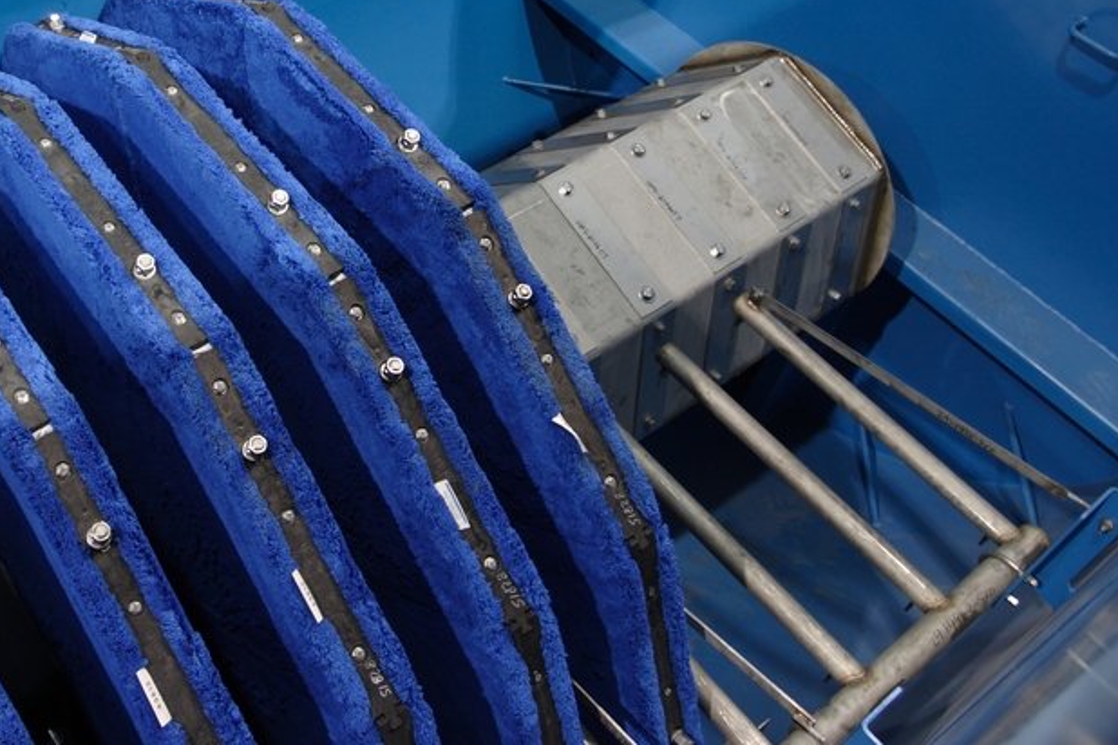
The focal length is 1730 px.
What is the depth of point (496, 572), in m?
2.43
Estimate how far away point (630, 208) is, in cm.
334.3
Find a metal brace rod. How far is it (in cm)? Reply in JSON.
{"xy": [925, 402], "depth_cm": 318.5}
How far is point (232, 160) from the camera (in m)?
2.44
